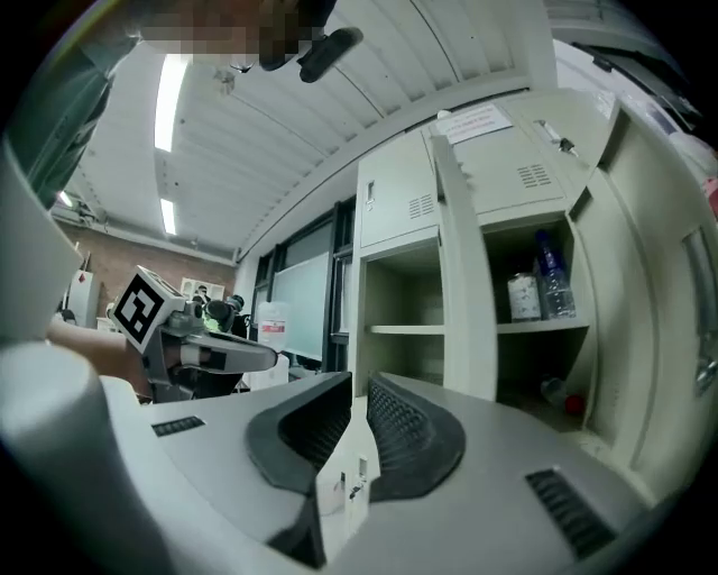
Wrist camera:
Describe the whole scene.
A gripper with two black, textured fingers is in front of a bank of pale metal lockers, some of them open with a few items inside. A person leans in at the top left, and a second device with a black and white marker is nearby. Behind them is a room with long ceiling lights, dark-framed windows and some other people.
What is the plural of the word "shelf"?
The plural of "shelf" is "shelves".
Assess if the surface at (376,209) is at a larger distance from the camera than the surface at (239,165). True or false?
False
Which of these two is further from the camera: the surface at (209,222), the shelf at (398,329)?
The surface at (209,222)
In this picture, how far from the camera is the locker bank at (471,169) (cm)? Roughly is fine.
33 cm
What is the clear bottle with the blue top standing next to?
A white, patterned container.
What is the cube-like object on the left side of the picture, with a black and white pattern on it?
It is a white block with a square black and white marker on its face.
